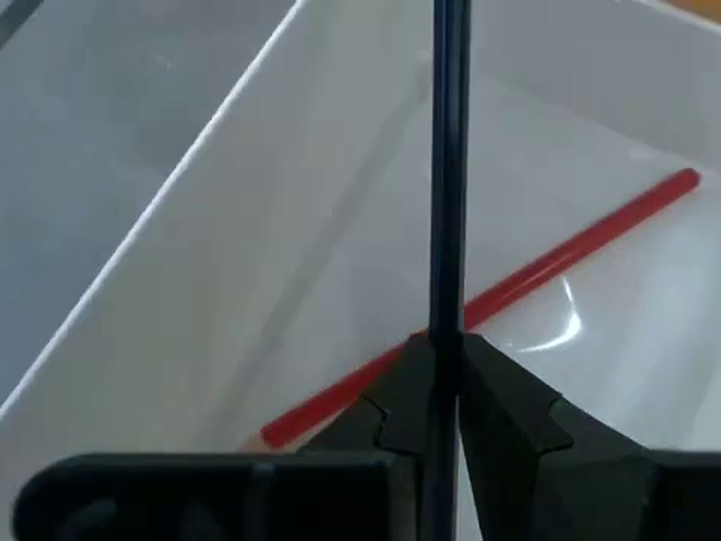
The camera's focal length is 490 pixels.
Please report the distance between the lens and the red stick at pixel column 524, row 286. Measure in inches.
~5.8 inches
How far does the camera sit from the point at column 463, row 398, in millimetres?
~87 millimetres
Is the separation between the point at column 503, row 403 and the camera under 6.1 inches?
yes
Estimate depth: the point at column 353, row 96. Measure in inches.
~5.7 inches
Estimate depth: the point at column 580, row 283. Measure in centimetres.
~14.8 centimetres
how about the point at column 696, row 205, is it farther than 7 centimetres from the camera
yes
